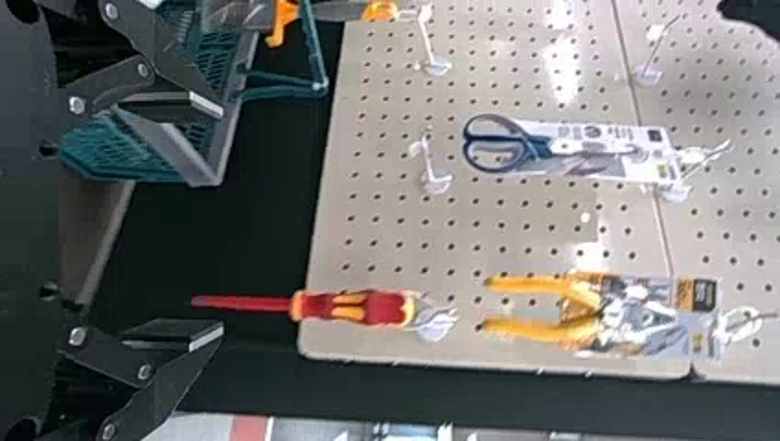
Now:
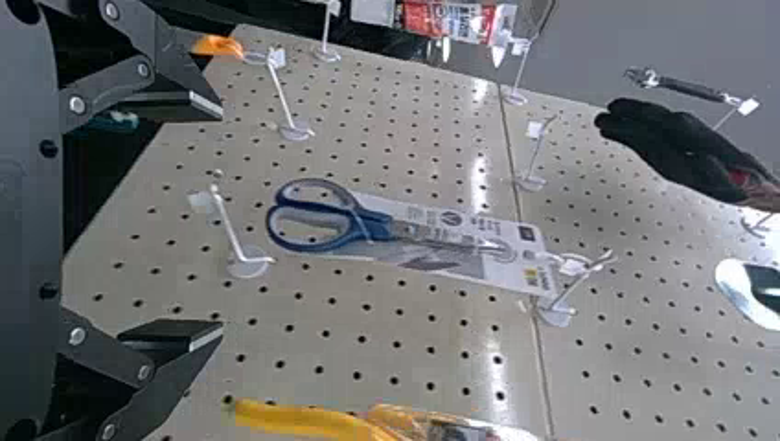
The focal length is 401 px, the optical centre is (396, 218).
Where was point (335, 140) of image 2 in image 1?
[469, 68]
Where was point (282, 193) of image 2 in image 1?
[467, 130]
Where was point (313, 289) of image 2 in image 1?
[485, 195]
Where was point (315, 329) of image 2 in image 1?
[494, 223]
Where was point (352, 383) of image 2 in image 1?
[525, 256]
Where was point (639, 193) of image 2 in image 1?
[758, 67]
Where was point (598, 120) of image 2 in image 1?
[721, 4]
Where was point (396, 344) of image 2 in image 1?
[551, 227]
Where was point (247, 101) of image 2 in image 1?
[390, 46]
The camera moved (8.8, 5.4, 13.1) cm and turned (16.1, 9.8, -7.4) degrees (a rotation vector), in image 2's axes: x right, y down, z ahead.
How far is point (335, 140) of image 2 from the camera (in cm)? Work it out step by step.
Match in image 1: (469, 68)
Lens distortion: small
Without the rotation = (469, 68) rotated by (-16.1, -9.8, 7.4) degrees = (407, 194)
Shift in x = 407 - 335 = 72 px
Pixels from centre = 407 - 396 = 11 px
Depth = (focal length * move right - pixels from centre * move ahead) / shift = (401 * 8.8 - 11 * 13.1) / 72 = (3528.8 - 144.1) / 72 = 3384.7 / 72 = 47.0 cm
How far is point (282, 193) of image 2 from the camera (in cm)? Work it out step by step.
Match in image 1: (467, 130)
Lens distortion: small
Without the rotation = (467, 130) rotated by (-16.1, -9.8, 7.4) degrees = (400, 250)
Shift in x = 400 - 282 = 118 px
Pixels from centre = 400 - 396 = 4 px
Depth = (focal length * move right - pixels from centre * move ahead) / shift = (401 * 8.8 - 4 * 13.1) / 118 = (3528.8 - 52.4) / 118 = 3476.4 / 118 = 29.5 cm
